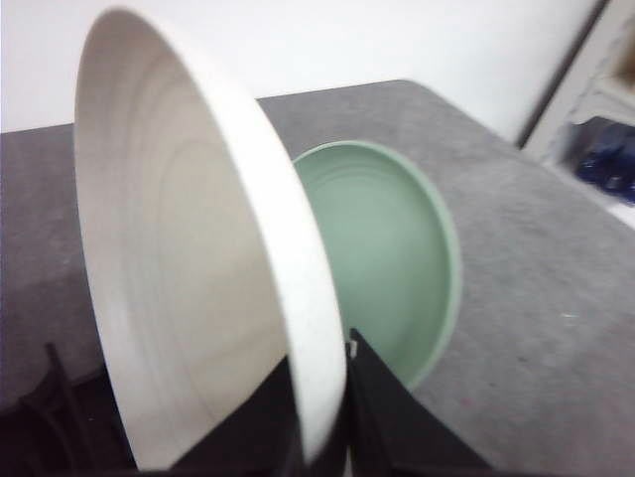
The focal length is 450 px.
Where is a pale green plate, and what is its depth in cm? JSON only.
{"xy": [384, 221], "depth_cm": 34.7}
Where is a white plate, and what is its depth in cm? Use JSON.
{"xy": [210, 280], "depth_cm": 17.1}
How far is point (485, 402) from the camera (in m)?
0.414
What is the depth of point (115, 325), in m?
0.238
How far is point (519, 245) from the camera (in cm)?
59.9
